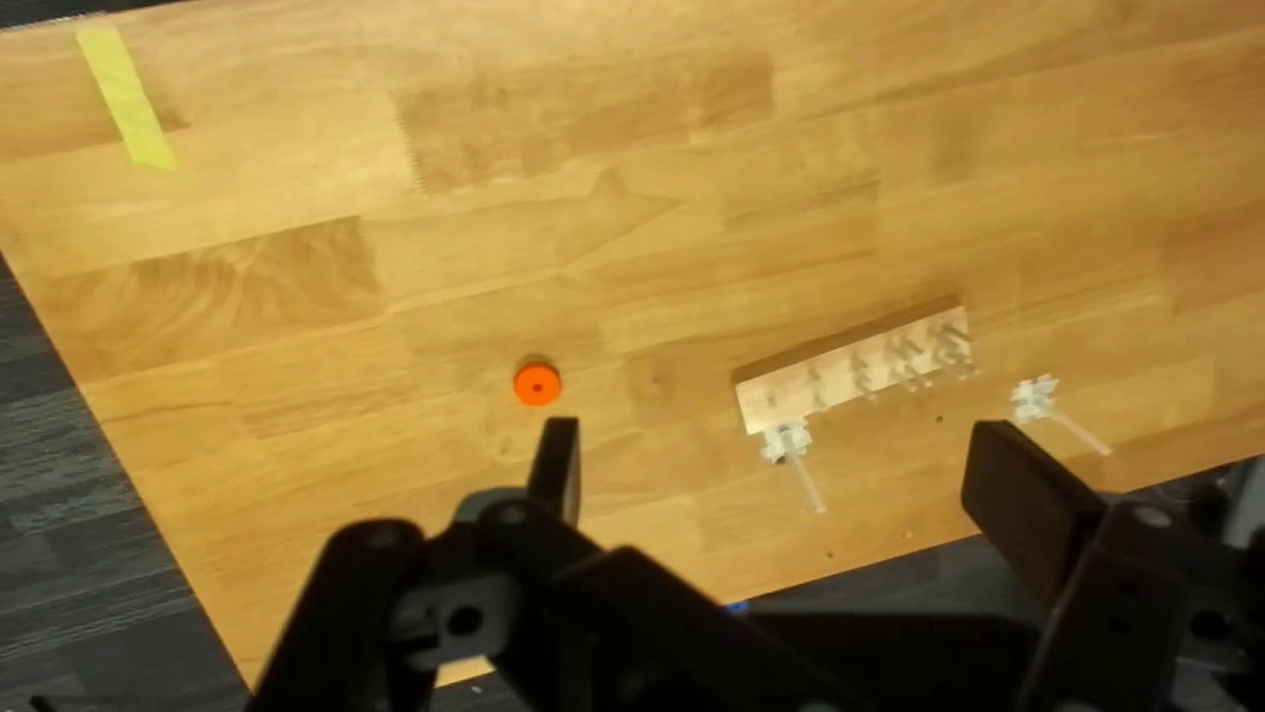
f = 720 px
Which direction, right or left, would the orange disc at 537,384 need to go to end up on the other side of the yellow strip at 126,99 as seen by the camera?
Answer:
left
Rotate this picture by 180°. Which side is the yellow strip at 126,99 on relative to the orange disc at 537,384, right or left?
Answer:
right
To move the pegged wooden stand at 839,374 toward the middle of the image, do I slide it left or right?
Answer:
left
